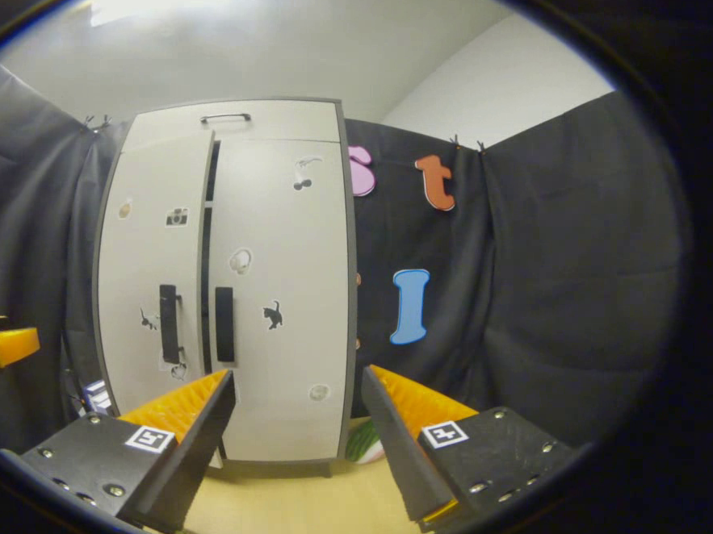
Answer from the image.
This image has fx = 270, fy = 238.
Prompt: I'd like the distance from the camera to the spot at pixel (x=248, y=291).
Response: 16.4 inches, roughly.

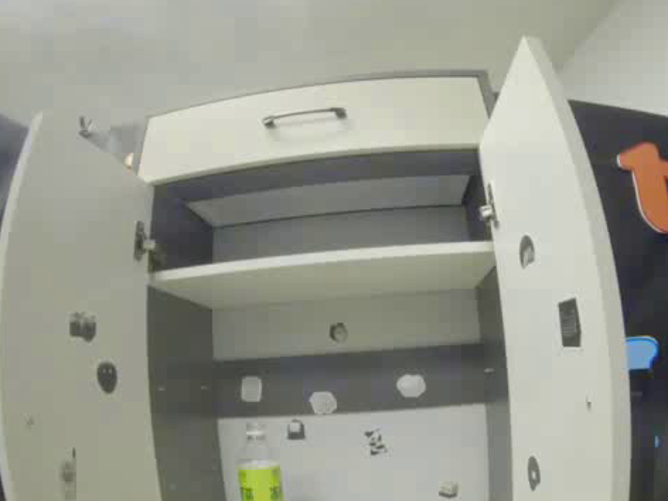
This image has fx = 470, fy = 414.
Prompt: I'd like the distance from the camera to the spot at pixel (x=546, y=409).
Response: 14.1 inches, roughly.

